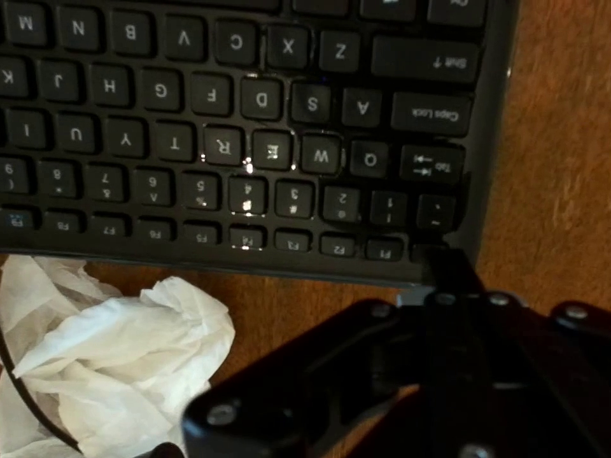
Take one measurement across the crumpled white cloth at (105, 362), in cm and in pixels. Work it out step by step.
Physical size ≈ 10.1 cm
Edge pixels: (7, 345), (208, 381)
Size in the image = √((208 - 7)² + (381 - 345)²) = 204 px
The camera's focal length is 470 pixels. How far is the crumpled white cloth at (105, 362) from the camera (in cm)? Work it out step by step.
Distance = focal length × physical size / size in the image = 470 × 10.1 / 204 = 23.3 cm
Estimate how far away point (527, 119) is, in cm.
19.4
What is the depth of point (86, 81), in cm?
17.6
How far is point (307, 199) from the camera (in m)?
0.185
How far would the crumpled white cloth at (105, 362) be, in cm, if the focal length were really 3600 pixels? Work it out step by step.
Distance = focal length × physical size / size in the image = 3600 × 10.1 / 204 = 178.2 cm
